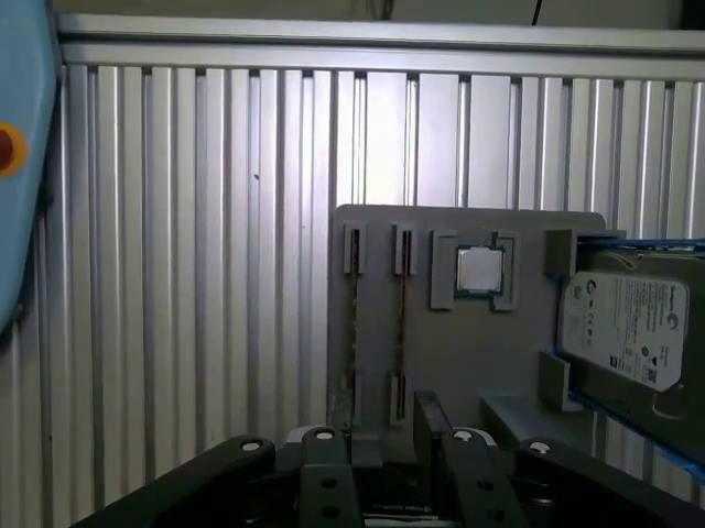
To reach the ram, the square silver processor chip would have to move horizontally in the image, toward the left.
The square silver processor chip @ (480, 267) is offset from the grey holder @ (440, 363), in the camera's directions, by 1.0 in right, 2.8 in up and 0.6 in back.
